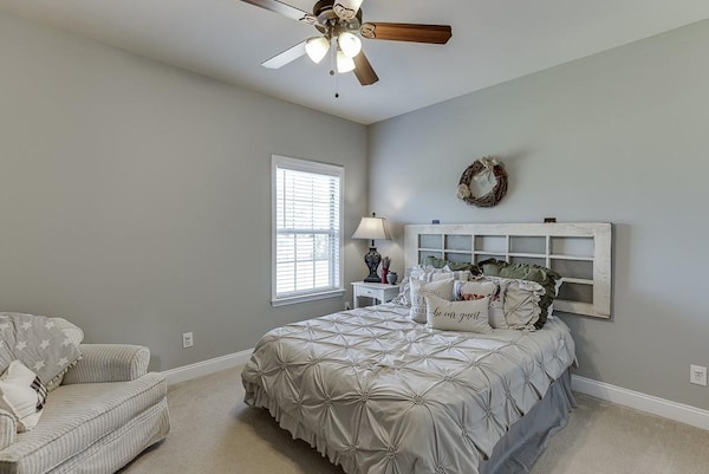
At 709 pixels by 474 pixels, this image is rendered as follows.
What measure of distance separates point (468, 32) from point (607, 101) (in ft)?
4.13

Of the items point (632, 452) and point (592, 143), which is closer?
point (632, 452)

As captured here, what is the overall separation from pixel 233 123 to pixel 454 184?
7.53 ft

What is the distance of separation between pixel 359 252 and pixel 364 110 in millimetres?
1727

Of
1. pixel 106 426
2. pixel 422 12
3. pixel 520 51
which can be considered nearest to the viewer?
pixel 106 426

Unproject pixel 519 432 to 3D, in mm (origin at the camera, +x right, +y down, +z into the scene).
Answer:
(946, 1118, 2012)

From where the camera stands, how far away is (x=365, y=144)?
4588 millimetres

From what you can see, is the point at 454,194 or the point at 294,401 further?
the point at 454,194

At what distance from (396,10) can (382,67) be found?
776mm

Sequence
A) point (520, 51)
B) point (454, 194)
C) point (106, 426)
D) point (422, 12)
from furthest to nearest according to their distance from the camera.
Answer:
1. point (454, 194)
2. point (520, 51)
3. point (422, 12)
4. point (106, 426)

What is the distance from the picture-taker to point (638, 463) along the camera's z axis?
1.98 metres

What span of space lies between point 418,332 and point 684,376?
73.9 inches

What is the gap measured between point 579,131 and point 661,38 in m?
0.75

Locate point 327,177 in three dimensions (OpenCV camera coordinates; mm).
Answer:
(-315, -705, 4199)

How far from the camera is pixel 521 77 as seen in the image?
3.15 m

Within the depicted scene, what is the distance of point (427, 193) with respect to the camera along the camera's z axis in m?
3.95

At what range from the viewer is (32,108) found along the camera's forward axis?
240cm

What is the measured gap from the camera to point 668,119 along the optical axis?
2.46 m

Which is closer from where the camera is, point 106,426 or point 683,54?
point 106,426

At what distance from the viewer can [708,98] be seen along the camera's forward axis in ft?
7.59

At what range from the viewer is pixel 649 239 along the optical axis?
254cm

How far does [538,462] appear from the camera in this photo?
6.54 feet

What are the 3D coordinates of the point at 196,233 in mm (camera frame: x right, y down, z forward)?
(-1409, -32, 3166)
